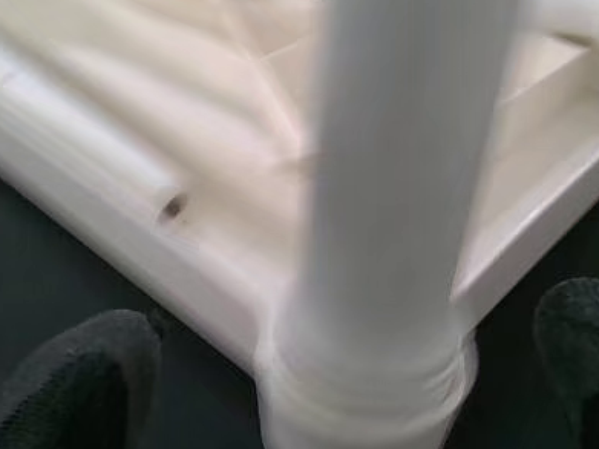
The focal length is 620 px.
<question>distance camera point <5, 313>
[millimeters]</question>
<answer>Point <5, 313> sits about 226 mm away.</answer>
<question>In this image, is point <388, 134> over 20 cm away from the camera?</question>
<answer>No</answer>
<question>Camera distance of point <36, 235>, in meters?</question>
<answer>Maybe 0.261 m.</answer>
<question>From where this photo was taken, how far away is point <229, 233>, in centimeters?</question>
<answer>Point <229, 233> sits about 22.8 cm away.</answer>
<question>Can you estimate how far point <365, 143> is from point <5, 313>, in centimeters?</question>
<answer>Somewhere around 17.9 cm.</answer>
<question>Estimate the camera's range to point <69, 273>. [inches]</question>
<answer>It's roughly 9.5 in from the lens.</answer>
